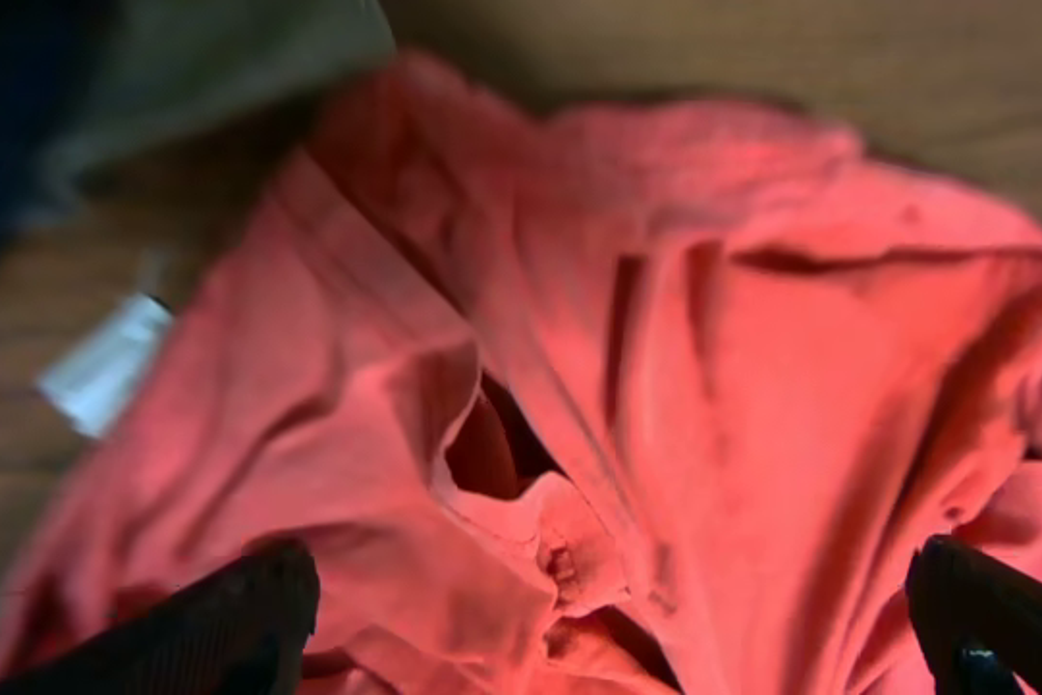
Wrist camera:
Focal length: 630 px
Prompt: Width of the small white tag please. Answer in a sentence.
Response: I'd put it at 0.016 metres.

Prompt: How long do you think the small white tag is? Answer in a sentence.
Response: I'd put the small white tag at 0.035 metres.

